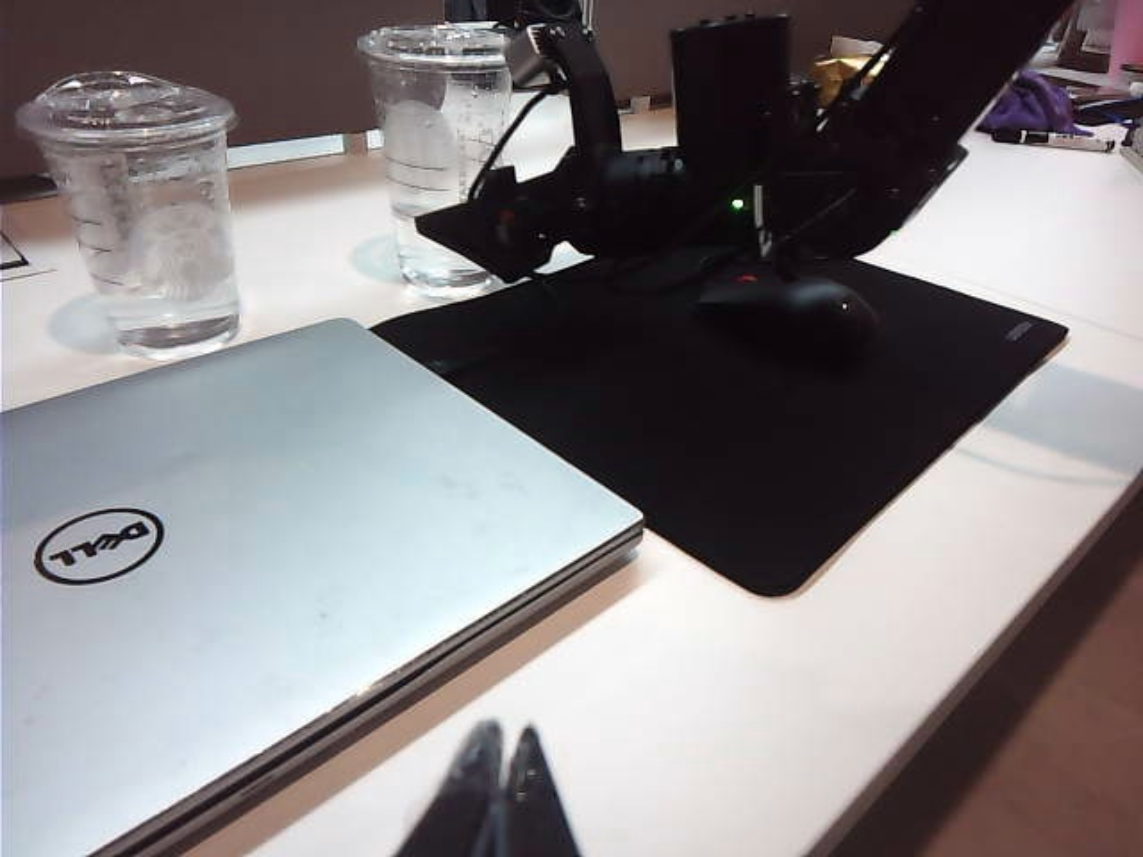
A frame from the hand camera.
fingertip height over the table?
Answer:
The drop is 0.14 m.
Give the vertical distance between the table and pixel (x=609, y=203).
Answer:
Its height is 0.08 m.
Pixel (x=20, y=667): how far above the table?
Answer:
Its height is 0.02 m.
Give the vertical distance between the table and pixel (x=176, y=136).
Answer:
It's 0.12 m up.
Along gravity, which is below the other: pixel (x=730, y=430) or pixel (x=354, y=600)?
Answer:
Pixel (x=730, y=430) is lower.
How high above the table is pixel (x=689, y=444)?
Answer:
It's 0.00 m up.
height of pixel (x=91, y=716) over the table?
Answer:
Its height is 0.02 m.
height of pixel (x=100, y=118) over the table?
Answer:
Its height is 0.12 m.
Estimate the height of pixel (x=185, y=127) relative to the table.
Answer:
Its height is 0.12 m.
